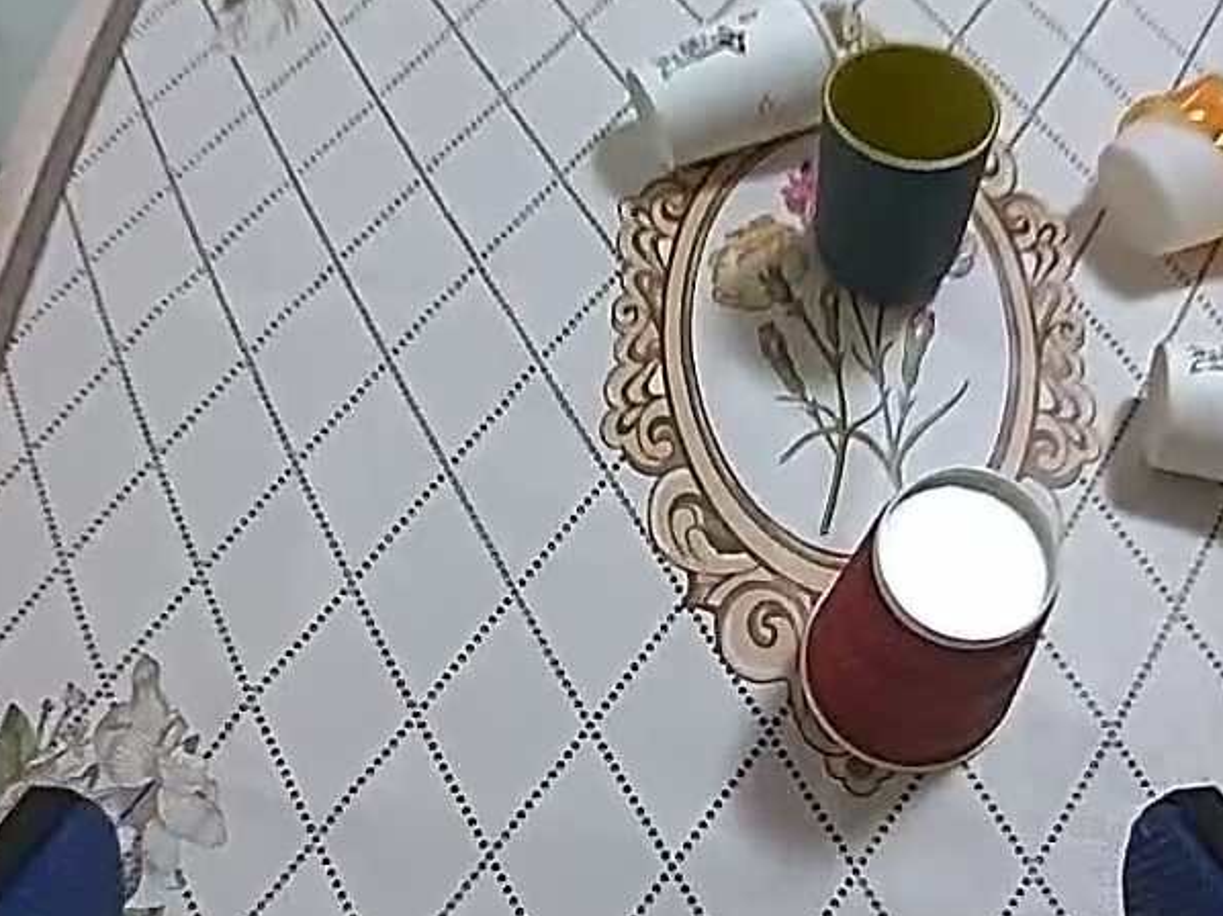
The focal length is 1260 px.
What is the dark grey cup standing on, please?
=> It is standing on the patterned cloth, over the printed oval frame with flowers.
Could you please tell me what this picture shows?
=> It shows several cups, some standing and some lying on their sides, on a white patterned cloth with dotted diamonds and printed flowers.
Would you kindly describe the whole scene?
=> A white cloth with a dotted diamond pattern covers the surface, with an ornate oval frame and flowers printed on it. A dark grey cup and a red cup stand near the frame, while white cups lie on their sides around them and an orange object sits at the right edge. Blue and black gripper tips show in the two bottom corners.
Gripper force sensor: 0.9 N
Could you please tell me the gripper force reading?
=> The gripper force reading is 0.9 N.
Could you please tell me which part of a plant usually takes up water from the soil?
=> The roots
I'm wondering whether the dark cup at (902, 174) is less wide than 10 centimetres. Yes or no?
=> yes
